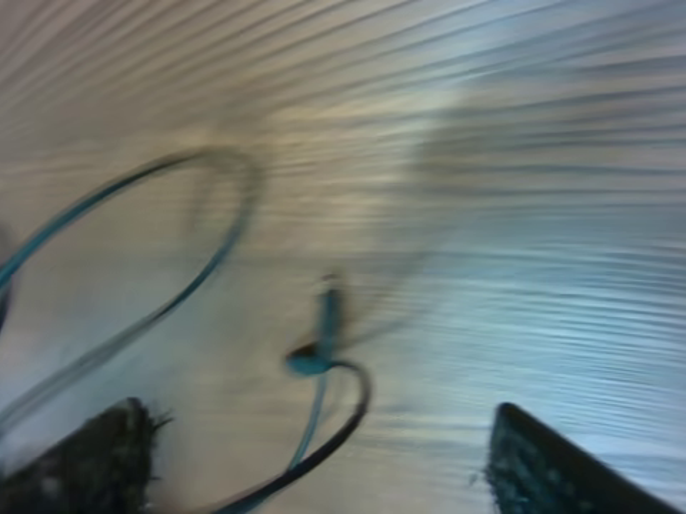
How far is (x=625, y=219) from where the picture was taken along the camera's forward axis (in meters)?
0.175

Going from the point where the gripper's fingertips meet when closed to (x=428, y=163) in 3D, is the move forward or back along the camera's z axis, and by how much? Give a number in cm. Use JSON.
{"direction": "forward", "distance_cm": 10.1}

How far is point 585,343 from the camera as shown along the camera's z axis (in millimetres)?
200

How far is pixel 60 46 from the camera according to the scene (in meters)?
0.252

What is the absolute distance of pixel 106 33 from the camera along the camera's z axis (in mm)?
235

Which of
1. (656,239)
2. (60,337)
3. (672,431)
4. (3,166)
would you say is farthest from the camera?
(60,337)

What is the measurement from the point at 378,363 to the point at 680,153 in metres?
0.162

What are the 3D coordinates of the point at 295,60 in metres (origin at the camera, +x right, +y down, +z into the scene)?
(-0.021, -0.086, 0.200)

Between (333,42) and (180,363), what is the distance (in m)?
0.241

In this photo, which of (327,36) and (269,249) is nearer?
(327,36)

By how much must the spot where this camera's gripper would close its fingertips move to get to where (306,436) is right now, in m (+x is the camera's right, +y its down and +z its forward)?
(-0.021, 0.083, 0.207)

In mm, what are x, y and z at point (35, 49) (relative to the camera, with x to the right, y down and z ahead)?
(-179, -121, 260)

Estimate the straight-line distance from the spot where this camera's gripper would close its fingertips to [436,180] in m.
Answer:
0.130

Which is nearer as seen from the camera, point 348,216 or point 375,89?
point 375,89

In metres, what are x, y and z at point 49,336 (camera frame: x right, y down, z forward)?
(-0.254, 0.069, 0.390)

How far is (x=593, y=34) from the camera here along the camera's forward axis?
15.5 cm

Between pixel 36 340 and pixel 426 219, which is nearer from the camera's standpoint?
pixel 426 219

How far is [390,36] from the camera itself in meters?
0.181

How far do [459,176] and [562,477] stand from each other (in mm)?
142

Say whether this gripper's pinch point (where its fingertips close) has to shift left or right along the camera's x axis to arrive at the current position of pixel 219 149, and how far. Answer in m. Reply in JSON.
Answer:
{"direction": "left", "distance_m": 0.060}

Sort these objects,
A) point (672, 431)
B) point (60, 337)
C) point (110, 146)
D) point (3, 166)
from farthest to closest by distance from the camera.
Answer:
1. point (60, 337)
2. point (3, 166)
3. point (110, 146)
4. point (672, 431)

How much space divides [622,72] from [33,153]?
33.1cm

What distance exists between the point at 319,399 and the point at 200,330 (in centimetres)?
9.0

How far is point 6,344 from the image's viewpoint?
43.3 centimetres

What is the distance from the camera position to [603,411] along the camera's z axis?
21.0cm

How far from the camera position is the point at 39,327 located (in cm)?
39.2

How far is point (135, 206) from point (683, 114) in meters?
0.271
